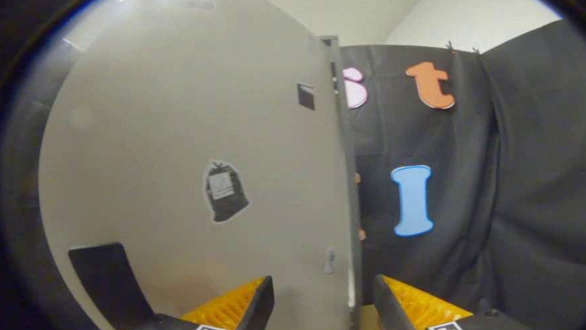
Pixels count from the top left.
Prompt: Let me know whether the surface at (427, 217) is farther from the camera than 2000 mm.
1) No 2) Yes
Response: 1)

Prompt: Check whether the distance from the camera to the surface at (351, 113) is below 2000 mm.
1) No 2) Yes
Response: 2)

Prompt: Looking at this photo, what's the depth of the surface at (373, 263)?
1) 762 mm 2) 183 mm 3) 373 mm
Response: 1)

Prompt: I need to know: is the surface at (399, 190) over 600 mm from the camera?
1) No 2) Yes
Response: 2)

Prompt: quick q: the surface at (364, 151) under 600 mm from the cam?
1) Yes 2) No
Response: 2)

Prompt: Camera-to-surface at (462, 119) range?
1) 688 mm 2) 161 mm 3) 333 mm
Response: 1)

Prompt: Could you tell me how far apart the surface at (462, 119) and the surface at (373, 263) really are?
1) 793 mm 2) 1285 mm
Response: 1)

